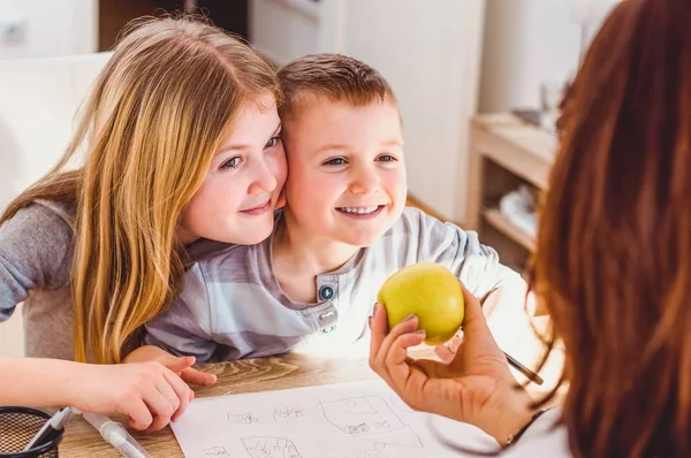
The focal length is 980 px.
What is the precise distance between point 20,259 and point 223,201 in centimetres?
29

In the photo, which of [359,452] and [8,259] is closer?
[359,452]

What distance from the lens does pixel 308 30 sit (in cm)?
498

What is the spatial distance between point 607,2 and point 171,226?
194cm

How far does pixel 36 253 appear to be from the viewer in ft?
4.39

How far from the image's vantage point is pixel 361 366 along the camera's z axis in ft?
4.16

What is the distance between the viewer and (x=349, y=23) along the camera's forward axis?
4496 millimetres

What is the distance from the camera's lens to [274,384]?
1.21 meters

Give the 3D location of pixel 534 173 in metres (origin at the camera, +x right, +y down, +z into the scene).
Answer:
(0.59, -0.17, 3.04)

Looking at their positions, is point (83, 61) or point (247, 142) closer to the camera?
point (247, 142)

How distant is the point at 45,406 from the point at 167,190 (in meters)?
0.31

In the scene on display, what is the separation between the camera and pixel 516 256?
3568 millimetres

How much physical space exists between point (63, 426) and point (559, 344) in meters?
0.69

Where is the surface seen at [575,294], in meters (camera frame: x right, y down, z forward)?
(0.18, 0.05, 0.77)

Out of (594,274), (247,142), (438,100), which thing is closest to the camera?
(594,274)

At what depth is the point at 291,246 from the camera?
4.60 feet

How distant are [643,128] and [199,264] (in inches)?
31.0

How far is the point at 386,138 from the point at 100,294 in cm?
44

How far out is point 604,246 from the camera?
72 centimetres

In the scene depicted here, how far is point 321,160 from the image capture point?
1.34 m

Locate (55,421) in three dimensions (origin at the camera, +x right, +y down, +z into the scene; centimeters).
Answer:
(-31, 20, 104)

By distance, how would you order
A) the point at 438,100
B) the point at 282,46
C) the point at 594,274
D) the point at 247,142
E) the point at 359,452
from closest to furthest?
the point at 594,274 < the point at 359,452 < the point at 247,142 < the point at 438,100 < the point at 282,46
